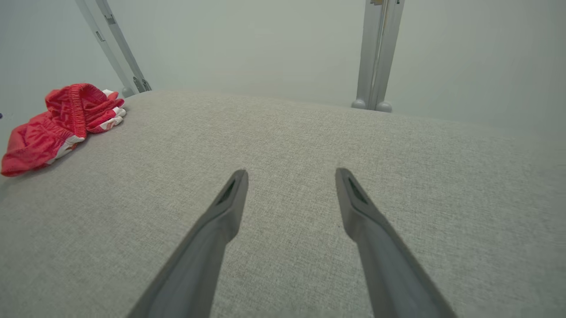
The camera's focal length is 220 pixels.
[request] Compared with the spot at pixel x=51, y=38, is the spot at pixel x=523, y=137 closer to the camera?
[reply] yes
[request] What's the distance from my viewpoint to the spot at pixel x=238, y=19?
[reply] 0.630m
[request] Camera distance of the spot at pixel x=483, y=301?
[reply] 0.128m
